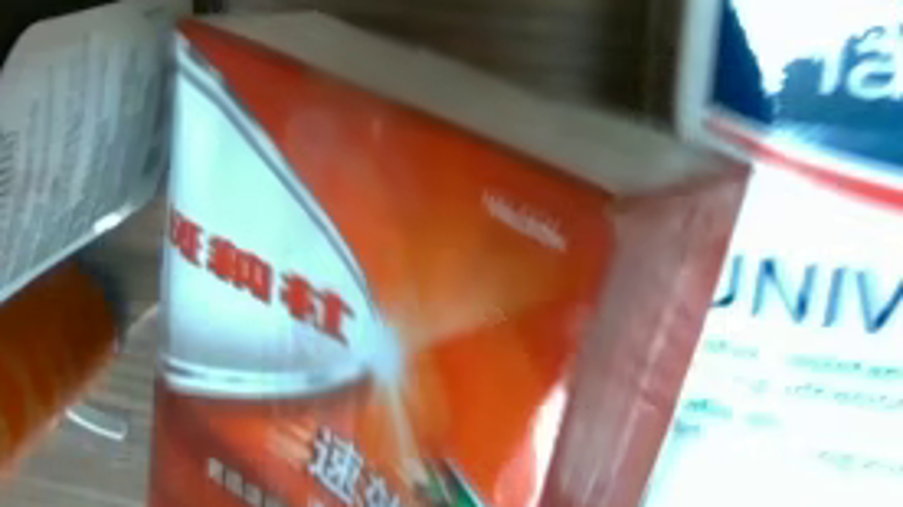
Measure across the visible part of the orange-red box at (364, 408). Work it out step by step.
Real size ~ 6.3 cm
Opposite edges: (166, 353), (642, 486)
Size in pixels = sqrt((642 - 166)**2 + (486 - 353)**2) = 494 px
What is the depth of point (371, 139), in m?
0.120
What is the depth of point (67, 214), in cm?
13.2
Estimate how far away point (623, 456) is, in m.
0.124
